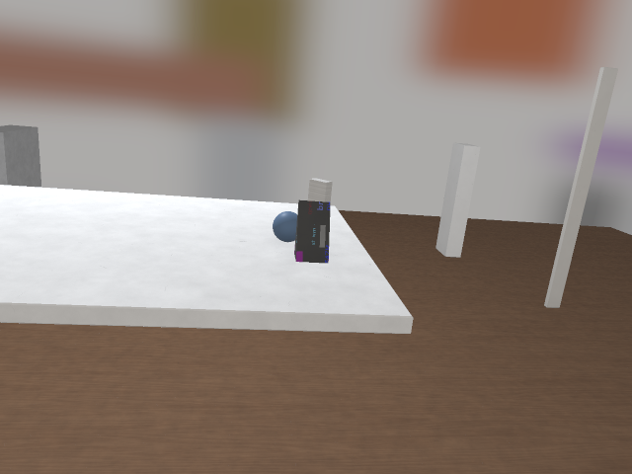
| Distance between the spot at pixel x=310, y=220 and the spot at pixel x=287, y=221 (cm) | 8.4cm |
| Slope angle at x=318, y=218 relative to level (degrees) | 66 deg |
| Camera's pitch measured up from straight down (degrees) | 74 deg |
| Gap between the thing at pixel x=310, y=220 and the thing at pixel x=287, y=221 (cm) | 5.0cm |
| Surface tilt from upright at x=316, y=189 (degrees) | 0 deg |
